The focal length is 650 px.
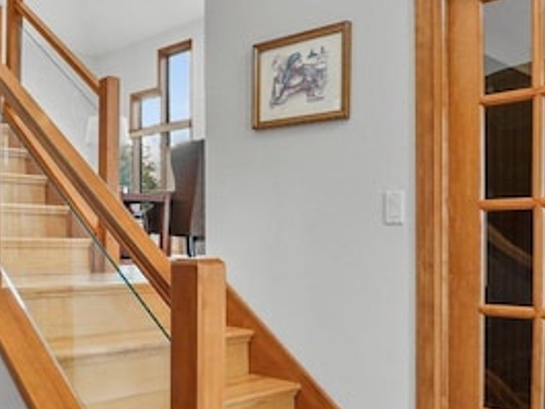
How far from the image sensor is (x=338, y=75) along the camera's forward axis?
2.52 meters

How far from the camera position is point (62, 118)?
144 inches

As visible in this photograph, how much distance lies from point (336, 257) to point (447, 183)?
1.52 ft

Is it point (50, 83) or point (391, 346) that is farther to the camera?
point (50, 83)

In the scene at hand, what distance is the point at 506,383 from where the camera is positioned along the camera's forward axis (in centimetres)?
226

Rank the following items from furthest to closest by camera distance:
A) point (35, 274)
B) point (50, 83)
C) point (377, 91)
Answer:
1. point (50, 83)
2. point (377, 91)
3. point (35, 274)

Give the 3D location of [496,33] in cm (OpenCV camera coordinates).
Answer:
(71, -55, 234)

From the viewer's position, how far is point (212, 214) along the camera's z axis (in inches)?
114

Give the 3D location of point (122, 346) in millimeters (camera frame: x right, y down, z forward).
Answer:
(-408, 385, 1704)

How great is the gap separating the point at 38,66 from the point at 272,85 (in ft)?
6.46

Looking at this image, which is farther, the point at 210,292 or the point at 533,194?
the point at 533,194

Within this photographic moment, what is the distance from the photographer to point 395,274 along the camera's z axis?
237 centimetres

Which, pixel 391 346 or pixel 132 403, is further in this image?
pixel 391 346

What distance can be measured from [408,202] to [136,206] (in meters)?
3.16

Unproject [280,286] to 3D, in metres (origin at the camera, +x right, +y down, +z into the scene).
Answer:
(0.02, 0.33, 2.64)

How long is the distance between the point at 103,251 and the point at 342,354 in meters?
1.12

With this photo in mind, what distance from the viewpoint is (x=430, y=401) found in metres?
2.29

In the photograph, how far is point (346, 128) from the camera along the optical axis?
2506 millimetres

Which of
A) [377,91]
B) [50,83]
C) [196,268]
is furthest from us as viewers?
[50,83]

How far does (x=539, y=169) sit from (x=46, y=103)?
102 inches

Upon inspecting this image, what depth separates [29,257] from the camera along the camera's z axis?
6.80ft

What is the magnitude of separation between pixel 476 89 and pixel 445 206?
40 centimetres

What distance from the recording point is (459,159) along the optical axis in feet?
7.70
